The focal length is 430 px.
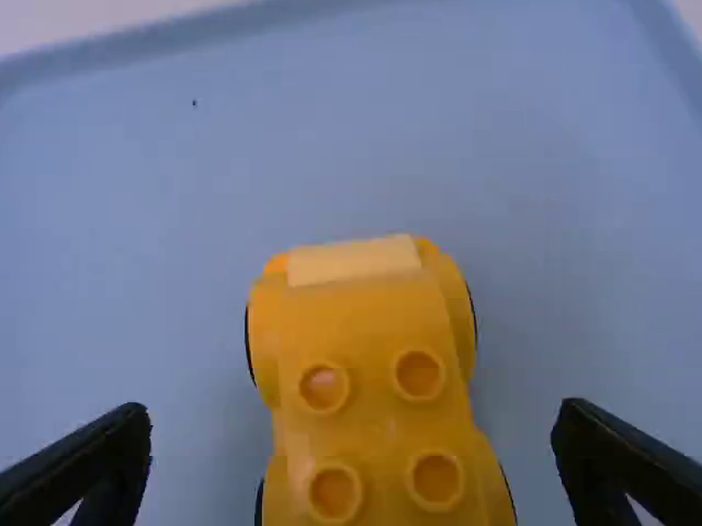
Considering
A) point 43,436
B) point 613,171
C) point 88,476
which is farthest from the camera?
point 613,171

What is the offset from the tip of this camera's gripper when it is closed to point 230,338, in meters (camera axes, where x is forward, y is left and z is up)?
(0.049, 0.041, 0.011)

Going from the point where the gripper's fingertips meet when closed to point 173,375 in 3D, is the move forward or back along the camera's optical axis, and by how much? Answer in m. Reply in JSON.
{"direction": "forward", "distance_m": 0.046}

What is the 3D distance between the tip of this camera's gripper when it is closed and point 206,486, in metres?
0.066

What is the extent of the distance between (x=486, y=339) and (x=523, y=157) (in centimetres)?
7.1

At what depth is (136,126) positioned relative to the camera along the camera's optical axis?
167 mm

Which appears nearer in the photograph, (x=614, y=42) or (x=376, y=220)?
(x=376, y=220)

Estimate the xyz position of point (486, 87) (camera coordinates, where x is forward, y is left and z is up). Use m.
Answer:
(0.171, -0.054, 0.073)

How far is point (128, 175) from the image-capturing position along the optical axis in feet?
0.529

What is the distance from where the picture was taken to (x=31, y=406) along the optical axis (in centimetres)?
13.8

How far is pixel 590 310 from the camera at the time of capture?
0.146 metres

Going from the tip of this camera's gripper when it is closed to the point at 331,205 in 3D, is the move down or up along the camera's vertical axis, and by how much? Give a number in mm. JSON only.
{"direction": "up", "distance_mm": 58}

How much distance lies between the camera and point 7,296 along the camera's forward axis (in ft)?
0.485

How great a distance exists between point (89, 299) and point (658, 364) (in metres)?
0.193

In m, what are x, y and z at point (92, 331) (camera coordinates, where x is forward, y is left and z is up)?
(0.145, 0.088, -0.021)

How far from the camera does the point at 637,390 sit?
138 mm

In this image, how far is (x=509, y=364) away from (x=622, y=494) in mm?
61

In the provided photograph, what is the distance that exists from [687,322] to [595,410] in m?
0.091

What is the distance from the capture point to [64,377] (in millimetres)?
140

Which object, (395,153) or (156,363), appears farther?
(395,153)

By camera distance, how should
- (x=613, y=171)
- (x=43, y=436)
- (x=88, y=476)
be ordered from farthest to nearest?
(x=613, y=171)
(x=43, y=436)
(x=88, y=476)

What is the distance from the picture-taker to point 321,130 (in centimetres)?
16.6

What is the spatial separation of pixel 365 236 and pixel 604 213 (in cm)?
8.8

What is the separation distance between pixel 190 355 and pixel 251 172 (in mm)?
70

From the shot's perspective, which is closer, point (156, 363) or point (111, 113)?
point (156, 363)

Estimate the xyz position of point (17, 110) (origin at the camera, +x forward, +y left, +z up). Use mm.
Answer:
(168, 132, 62)

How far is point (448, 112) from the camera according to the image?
0.168 m
